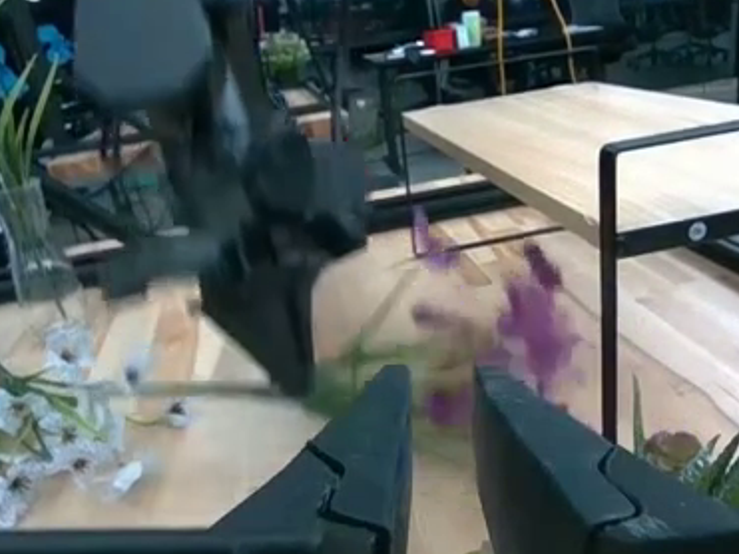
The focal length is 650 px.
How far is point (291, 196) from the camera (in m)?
0.350
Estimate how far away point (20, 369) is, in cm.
55.6
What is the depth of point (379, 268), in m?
0.665
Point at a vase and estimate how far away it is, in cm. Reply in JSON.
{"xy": [44, 279], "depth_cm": 60.2}
